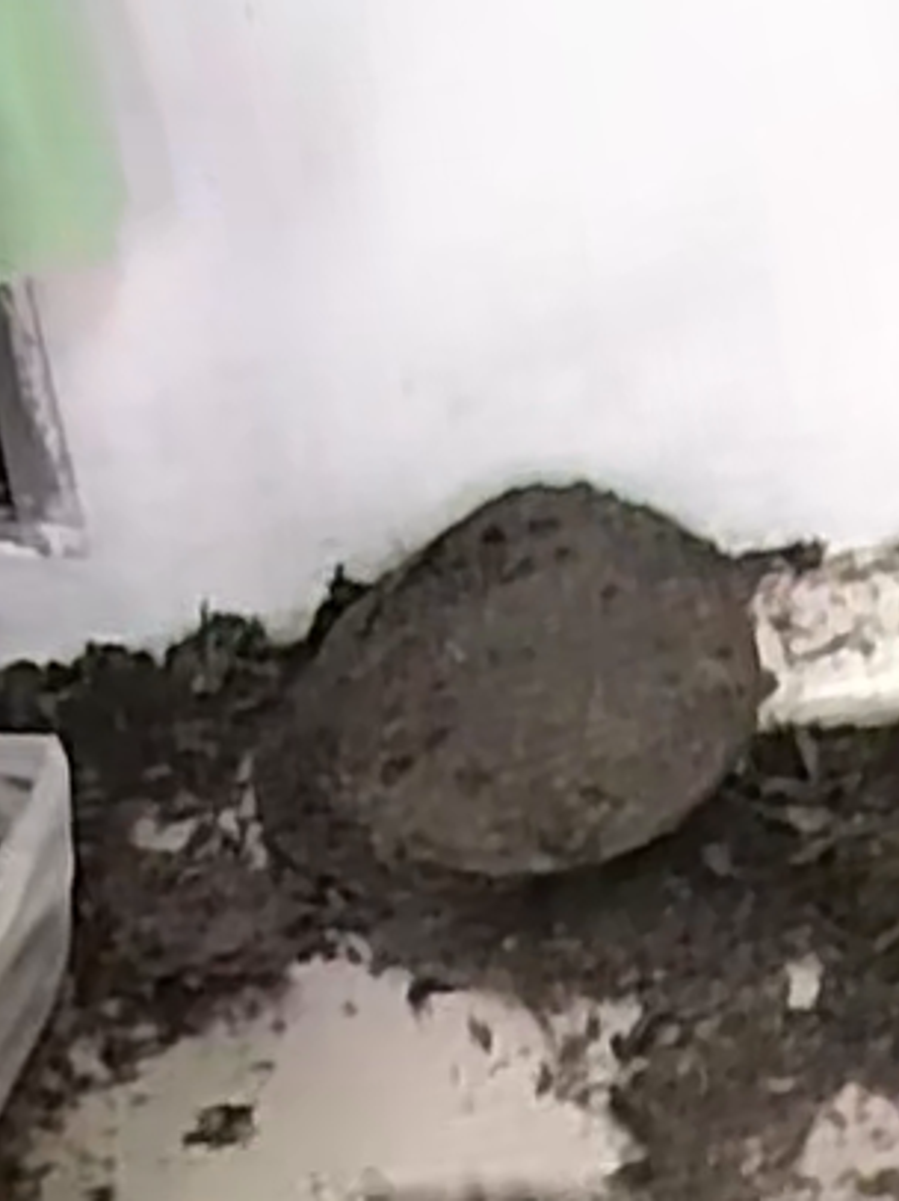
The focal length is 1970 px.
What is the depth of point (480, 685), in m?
0.852
